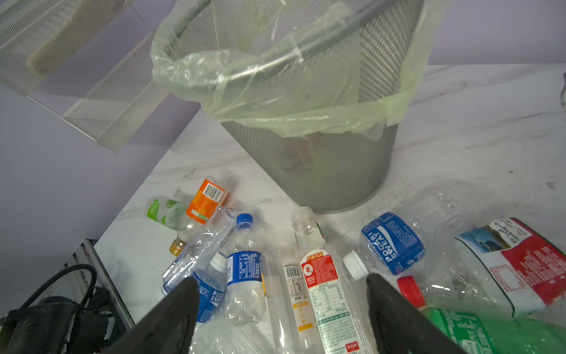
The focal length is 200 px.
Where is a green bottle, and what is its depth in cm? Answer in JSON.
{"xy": [484, 334], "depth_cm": 17.9}
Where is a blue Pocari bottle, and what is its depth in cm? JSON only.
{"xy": [405, 235], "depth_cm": 23.8}
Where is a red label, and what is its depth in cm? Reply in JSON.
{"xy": [319, 269], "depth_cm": 25.4}
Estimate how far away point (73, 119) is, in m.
0.49
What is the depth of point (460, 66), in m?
0.39
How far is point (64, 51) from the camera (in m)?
0.38
